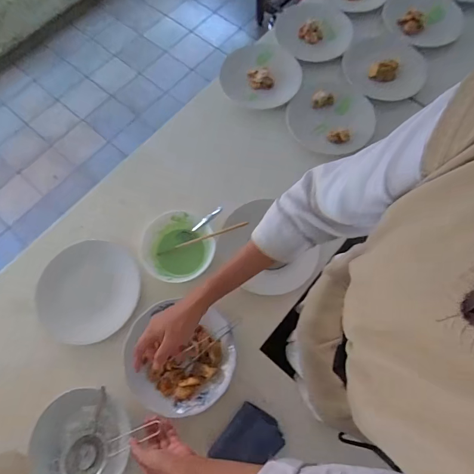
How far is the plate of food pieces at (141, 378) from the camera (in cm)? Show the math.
Opposite edges: (175, 298), (175, 418)
Actual size ~ 21.3 cm
Size in pixels = 418 - 298 = 120 px
Focal length ~ 340 px
Distance from the camera = focal length * actual size / size in pixels = 340 * 21.3 / 120 = 60.4 cm
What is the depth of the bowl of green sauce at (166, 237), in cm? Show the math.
Opposite edges: (140, 247), (216, 247)
Actual size ~ 15.1 cm
Size in pixels = 216 - 140 = 76 px
Distance from the camera = focal length * actual size / size in pixels = 340 * 15.1 / 76 = 67.6 cm
